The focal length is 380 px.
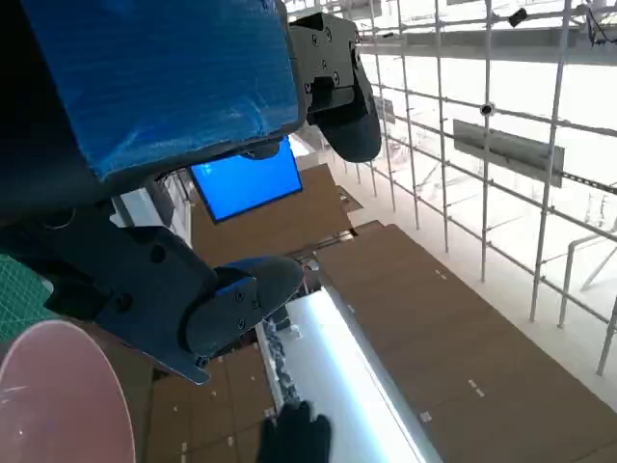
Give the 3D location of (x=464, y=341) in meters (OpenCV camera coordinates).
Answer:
(1.024, 0.704, 2.454)

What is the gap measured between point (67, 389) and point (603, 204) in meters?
3.136

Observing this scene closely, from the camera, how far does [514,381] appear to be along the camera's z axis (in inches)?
85.43

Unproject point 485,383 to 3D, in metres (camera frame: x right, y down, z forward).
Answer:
(1.042, 0.874, 2.193)

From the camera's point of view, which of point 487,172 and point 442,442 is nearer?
point 442,442

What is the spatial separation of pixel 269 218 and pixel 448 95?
205.6 centimetres

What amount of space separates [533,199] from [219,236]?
8.436 ft

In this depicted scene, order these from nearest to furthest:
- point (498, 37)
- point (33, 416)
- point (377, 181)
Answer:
point (33, 416)
point (498, 37)
point (377, 181)

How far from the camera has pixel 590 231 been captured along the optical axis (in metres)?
2.656

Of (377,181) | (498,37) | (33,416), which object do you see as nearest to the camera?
(33,416)

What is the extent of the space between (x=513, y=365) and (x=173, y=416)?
212.9 centimetres

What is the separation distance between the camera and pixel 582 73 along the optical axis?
2337mm

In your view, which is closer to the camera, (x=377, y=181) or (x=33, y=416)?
(x=33, y=416)

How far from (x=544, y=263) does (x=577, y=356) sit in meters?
0.755

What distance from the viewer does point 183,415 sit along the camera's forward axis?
237.6 cm

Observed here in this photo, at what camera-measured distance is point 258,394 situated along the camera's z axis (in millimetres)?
2441

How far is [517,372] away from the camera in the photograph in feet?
7.264

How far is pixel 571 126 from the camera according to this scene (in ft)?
8.273

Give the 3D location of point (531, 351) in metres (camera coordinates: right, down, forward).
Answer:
(1.388, 0.728, 2.317)

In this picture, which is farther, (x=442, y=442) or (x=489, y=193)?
(x=489, y=193)

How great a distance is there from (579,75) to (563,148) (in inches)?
19.21

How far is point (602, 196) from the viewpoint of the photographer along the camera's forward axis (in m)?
2.519

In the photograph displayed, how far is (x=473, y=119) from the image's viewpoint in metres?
3.342
